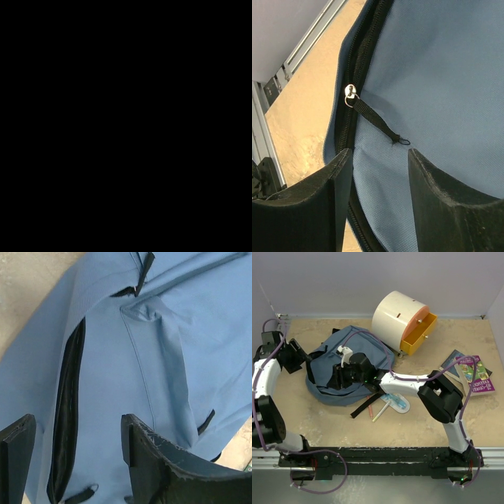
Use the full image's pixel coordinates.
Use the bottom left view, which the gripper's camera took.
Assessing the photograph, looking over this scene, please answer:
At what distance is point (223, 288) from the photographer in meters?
0.313

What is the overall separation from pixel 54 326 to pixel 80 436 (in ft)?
0.431

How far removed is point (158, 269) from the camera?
0.268 m

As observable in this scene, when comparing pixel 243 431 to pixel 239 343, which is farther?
pixel 243 431

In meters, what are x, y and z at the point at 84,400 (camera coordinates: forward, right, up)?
(0.265, -0.048, -0.025)

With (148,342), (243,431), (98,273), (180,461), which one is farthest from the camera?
(243,431)

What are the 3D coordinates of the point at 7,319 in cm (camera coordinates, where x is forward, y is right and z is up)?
(21.4, -11.4, 5.7)

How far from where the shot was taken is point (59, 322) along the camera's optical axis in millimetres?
221

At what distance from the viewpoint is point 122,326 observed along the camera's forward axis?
0.895 feet

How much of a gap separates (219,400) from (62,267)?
0.286 meters

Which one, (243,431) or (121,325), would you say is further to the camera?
(243,431)

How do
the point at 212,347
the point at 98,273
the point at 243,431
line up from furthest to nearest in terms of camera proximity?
the point at 243,431 → the point at 212,347 → the point at 98,273

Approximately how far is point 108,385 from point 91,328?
71mm

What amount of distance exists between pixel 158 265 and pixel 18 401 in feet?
0.685

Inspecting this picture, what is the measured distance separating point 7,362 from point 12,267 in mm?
88

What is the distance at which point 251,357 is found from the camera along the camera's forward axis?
0.379 m

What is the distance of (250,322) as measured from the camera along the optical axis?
1.165 ft

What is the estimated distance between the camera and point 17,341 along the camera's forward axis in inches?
8.69

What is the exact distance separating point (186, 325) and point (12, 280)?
19.9 cm

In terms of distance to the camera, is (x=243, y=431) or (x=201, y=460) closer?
(x=201, y=460)

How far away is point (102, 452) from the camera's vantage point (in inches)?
11.77

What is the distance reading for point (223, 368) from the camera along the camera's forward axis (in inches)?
14.23

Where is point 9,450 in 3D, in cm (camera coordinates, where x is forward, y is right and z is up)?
(9.1, -4.8, -3.0)
